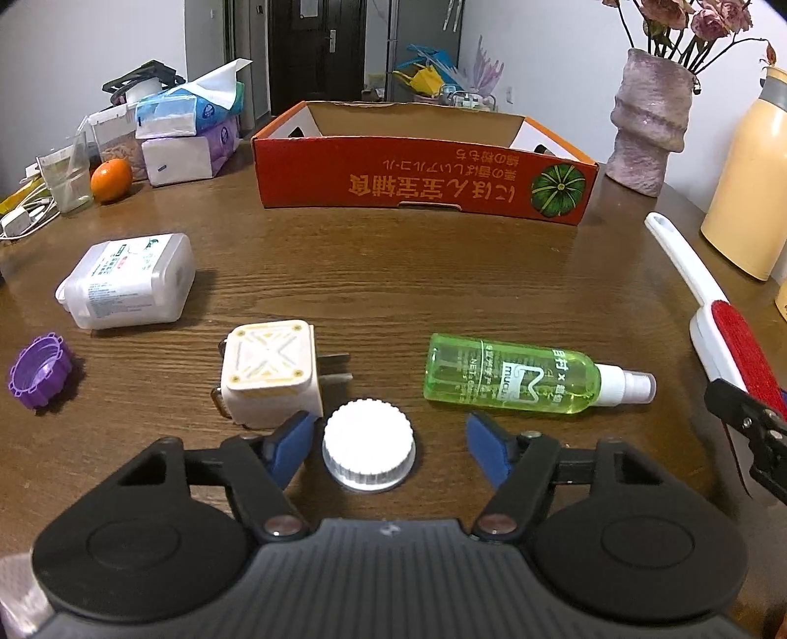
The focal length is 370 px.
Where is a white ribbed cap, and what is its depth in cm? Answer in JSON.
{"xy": [368, 452], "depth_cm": 14.1}
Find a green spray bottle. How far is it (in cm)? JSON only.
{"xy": [512, 376], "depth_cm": 15.9}
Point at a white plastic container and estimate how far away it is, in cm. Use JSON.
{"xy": [128, 280], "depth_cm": 17.9}
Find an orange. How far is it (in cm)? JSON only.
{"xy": [111, 179], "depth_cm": 34.4}
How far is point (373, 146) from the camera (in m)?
0.285
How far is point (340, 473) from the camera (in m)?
0.143
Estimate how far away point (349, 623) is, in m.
0.037
